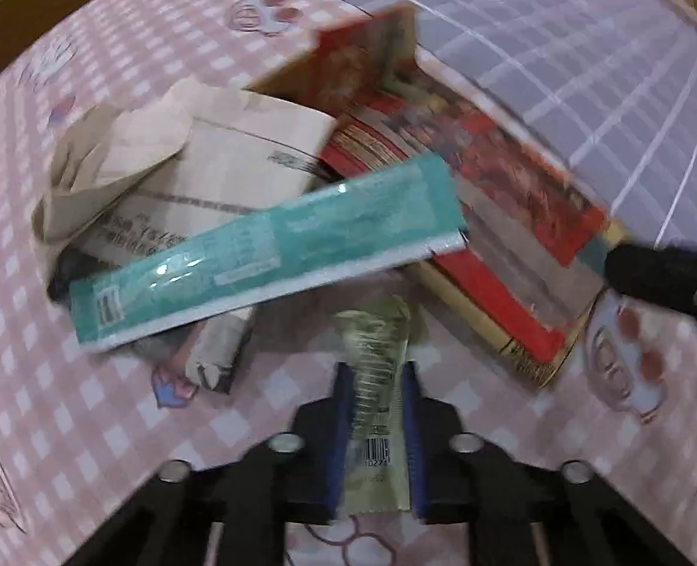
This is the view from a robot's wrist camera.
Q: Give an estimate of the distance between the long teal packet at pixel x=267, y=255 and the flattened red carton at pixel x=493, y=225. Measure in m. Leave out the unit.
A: 0.087
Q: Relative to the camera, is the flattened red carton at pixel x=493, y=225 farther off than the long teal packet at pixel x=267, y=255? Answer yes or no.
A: yes
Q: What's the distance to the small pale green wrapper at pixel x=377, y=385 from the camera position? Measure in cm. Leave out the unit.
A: 12.2
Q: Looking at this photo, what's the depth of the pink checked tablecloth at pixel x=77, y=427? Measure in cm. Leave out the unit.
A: 12.2
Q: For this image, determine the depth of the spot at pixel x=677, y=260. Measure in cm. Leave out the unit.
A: 7.2
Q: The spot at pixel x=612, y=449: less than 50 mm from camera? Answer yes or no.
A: no
